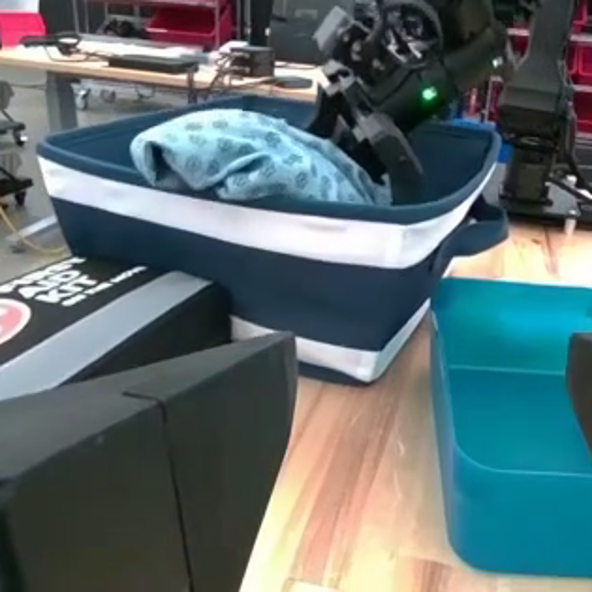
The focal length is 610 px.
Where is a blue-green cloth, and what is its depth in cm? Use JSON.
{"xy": [233, 153], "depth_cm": 34.6}
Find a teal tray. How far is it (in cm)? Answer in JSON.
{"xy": [534, 517], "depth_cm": 26.0}
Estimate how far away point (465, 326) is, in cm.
42.5
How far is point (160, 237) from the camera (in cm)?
37.7
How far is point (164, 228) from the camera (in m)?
0.37
